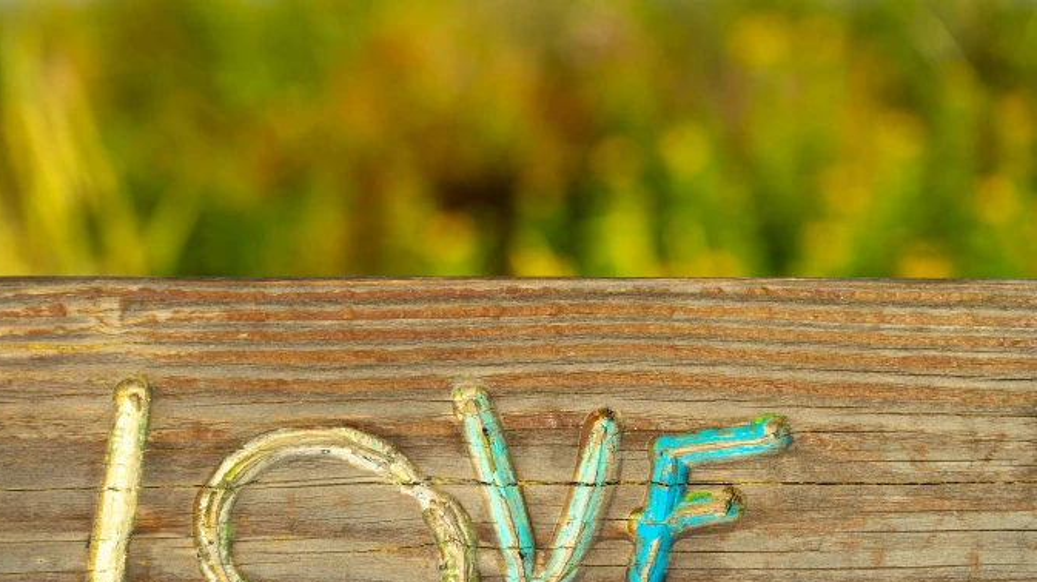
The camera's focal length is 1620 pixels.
Depth reading at the blue painted letter at pixel (516, 522)?
A: 206.6 cm
B: 30.2 cm
C: 108.8 cm
D: 57.3 cm
B
